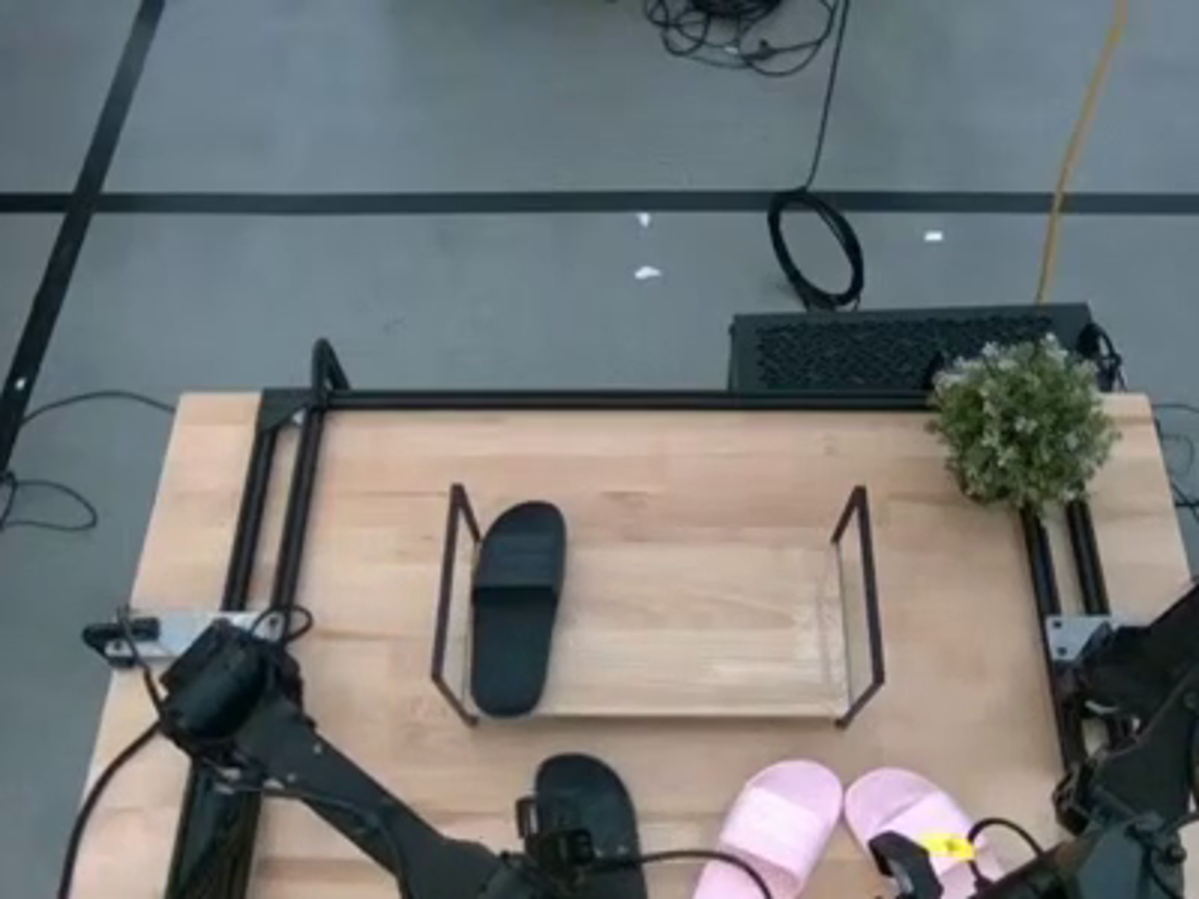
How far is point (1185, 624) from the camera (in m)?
0.807
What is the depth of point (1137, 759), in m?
0.647
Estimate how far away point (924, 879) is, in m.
0.587
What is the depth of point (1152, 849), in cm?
56.1
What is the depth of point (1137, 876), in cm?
55.2
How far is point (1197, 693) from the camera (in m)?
0.643
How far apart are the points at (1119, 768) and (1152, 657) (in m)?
0.254
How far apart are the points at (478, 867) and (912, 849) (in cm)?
27.7
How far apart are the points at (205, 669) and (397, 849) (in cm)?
19.7
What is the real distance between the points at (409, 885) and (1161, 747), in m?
0.510
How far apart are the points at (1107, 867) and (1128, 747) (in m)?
0.125
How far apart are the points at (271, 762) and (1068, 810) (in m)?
0.523
